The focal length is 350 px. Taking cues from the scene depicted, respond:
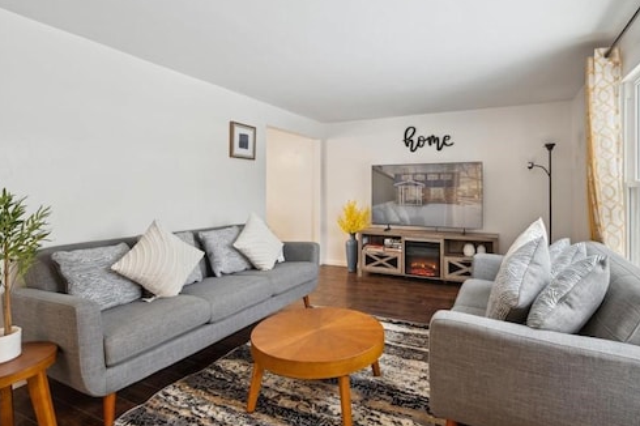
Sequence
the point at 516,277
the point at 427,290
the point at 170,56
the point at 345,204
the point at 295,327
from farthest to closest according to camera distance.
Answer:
1. the point at 345,204
2. the point at 427,290
3. the point at 170,56
4. the point at 295,327
5. the point at 516,277

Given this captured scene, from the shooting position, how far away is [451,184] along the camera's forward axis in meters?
4.40

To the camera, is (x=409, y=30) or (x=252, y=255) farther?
(x=252, y=255)

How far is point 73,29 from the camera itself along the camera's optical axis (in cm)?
237

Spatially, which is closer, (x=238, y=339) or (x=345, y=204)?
(x=238, y=339)

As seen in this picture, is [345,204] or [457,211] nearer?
[457,211]

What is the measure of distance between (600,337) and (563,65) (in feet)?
8.05

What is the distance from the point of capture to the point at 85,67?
253cm

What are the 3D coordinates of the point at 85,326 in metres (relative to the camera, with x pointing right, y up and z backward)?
(-1.08, -0.52, -1.69)

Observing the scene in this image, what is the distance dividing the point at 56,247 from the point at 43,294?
21.8 inches

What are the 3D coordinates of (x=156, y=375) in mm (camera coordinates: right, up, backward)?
(-1033, -1033, -2296)

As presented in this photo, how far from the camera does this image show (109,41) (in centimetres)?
254

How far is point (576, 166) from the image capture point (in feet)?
11.4

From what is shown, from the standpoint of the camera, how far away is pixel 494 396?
4.30ft

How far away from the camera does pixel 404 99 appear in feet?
13.0

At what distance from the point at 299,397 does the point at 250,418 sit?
29 centimetres

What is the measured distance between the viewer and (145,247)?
95.6 inches

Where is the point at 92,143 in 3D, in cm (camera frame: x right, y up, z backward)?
(-162, 51, -258)

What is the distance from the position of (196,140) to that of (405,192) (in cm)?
274

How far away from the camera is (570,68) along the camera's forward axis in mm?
2843

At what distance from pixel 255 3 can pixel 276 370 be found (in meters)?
1.97

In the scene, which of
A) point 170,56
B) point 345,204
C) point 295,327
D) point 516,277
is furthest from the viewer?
point 345,204

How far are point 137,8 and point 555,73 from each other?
3.32 m
